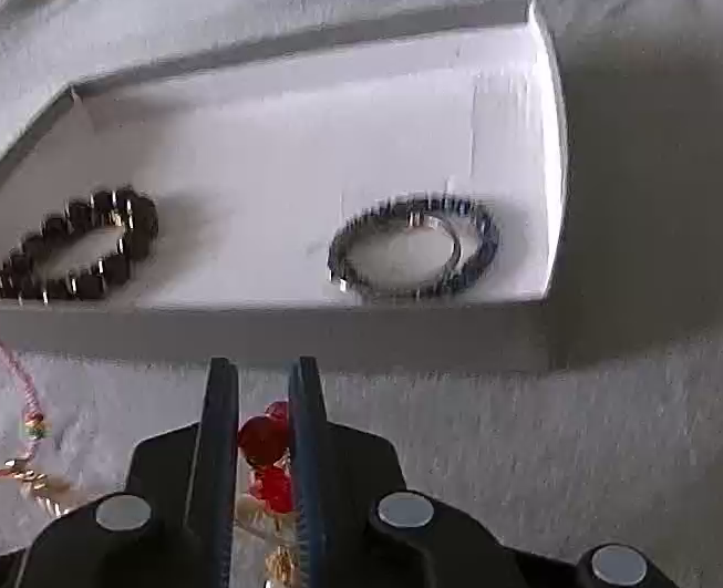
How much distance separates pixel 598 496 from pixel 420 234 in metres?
0.126

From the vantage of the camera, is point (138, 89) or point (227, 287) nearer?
point (227, 287)

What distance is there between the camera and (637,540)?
0.165m

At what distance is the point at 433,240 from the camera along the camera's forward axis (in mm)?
259

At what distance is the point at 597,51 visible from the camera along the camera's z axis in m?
0.328

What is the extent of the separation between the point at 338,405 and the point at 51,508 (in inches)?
4.25

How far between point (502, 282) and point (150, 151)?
0.226m

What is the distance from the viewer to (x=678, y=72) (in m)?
0.296

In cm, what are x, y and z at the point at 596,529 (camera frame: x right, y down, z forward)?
(6.5, 6.5, 17.1)

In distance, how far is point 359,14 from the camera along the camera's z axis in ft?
1.417

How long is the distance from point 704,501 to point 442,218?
14.6cm

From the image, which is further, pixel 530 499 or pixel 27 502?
pixel 27 502

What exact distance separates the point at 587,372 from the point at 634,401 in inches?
0.74

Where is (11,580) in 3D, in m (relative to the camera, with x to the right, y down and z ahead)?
(-0.039, 0.035, 0.068)

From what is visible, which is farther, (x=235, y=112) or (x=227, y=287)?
(x=235, y=112)

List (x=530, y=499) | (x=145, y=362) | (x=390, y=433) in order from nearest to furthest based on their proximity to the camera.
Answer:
(x=530, y=499) < (x=390, y=433) < (x=145, y=362)

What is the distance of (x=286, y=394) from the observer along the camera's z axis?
231 millimetres

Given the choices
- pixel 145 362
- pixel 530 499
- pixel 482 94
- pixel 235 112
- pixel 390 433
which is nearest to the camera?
pixel 530 499

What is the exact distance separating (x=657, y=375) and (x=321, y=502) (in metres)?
0.148

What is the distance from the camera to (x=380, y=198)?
0.936 ft

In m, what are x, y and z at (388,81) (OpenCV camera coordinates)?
(0.016, -0.110, 0.345)

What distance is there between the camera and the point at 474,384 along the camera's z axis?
214 millimetres

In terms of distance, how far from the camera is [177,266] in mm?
291
